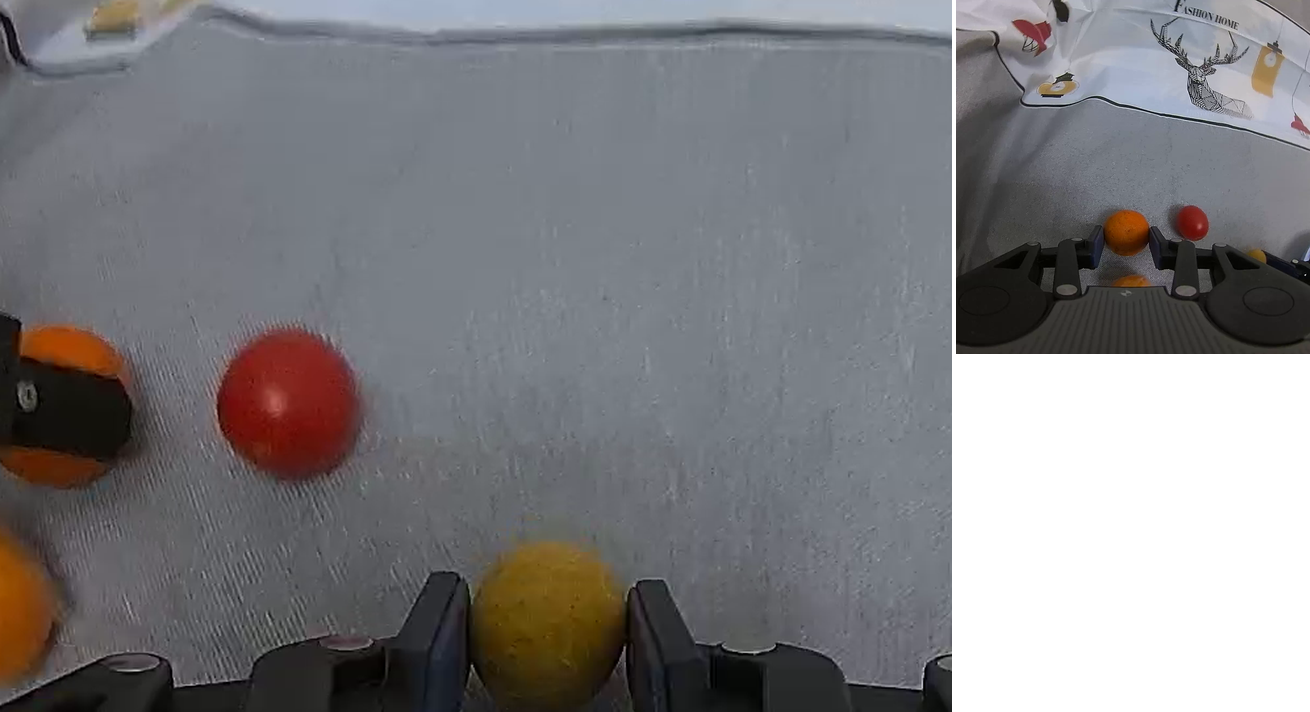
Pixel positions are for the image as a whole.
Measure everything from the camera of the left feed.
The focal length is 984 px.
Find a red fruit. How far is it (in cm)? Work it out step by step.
Position in the image: (287, 403)
Edge pixels: (222, 373), (360, 436)
Apparent size = √((360 - 222)² + (436 - 373)²) = 152 px
Physical size ≈ 3.3 cm
Depth = focal length · physical size / apparent size = 984 · 3.3 / 152 = 21.4 cm
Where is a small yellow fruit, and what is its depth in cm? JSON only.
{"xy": [547, 641], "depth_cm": 13.2}
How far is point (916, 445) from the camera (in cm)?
18.5
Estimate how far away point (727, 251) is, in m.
0.224
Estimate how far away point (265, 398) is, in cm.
19.8
